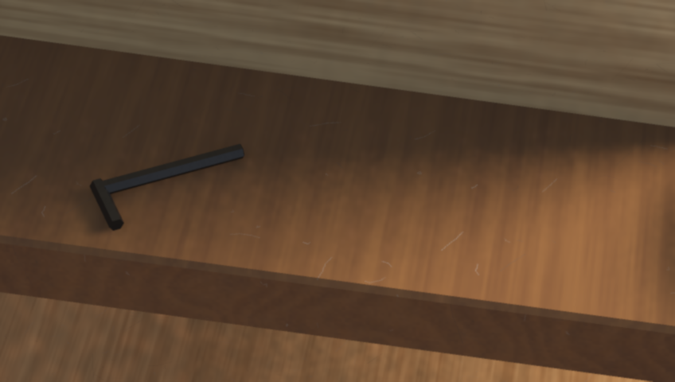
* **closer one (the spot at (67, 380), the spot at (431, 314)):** the spot at (431, 314)
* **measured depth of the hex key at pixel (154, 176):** 782 mm
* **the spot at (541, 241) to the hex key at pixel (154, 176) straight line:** 141 mm
